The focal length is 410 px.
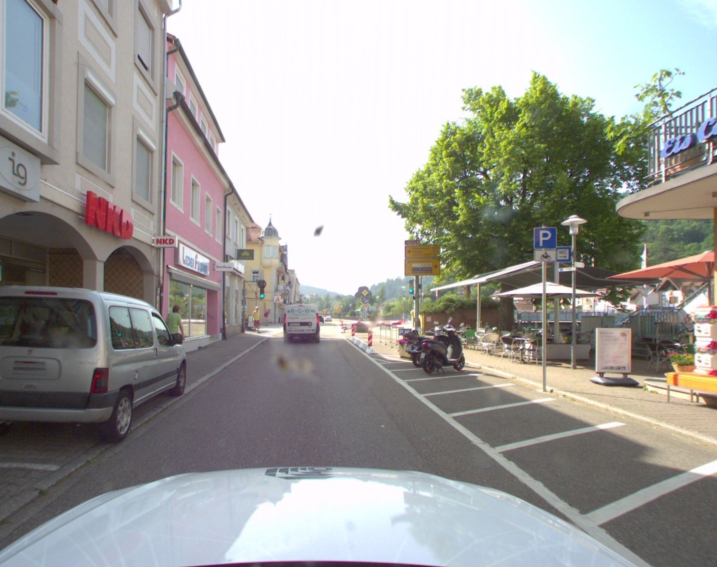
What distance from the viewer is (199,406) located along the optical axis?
20.4ft

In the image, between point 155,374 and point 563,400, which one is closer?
point 155,374

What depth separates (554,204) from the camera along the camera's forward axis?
19564 mm

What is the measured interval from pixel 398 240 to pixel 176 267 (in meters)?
17.0

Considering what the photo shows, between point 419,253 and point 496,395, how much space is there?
19938mm

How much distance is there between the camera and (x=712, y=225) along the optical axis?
8.66 metres

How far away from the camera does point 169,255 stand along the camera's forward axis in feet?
39.8

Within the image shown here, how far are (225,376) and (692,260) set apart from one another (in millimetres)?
11063

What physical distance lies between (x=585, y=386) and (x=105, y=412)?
851 cm

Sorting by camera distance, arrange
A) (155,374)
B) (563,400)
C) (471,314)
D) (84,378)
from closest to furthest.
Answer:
(84,378) → (155,374) → (563,400) → (471,314)

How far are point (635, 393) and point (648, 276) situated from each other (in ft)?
21.9

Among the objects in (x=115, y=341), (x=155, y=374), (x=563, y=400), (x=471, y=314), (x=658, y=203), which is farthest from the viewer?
(x=471, y=314)

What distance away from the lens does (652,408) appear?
274 inches

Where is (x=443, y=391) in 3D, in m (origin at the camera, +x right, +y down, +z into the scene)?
(1.52, 2.03, 8.05)

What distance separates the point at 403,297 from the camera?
177ft

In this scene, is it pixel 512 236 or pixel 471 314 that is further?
pixel 471 314

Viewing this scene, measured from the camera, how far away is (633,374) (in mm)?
11426

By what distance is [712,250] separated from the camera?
341 inches

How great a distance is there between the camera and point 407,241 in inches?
1081

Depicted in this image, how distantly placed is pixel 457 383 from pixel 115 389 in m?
6.88

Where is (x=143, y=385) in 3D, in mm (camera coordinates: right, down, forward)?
(-2443, 1134, 4273)

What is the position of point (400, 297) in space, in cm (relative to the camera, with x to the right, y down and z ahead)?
(481, 185, 5400)
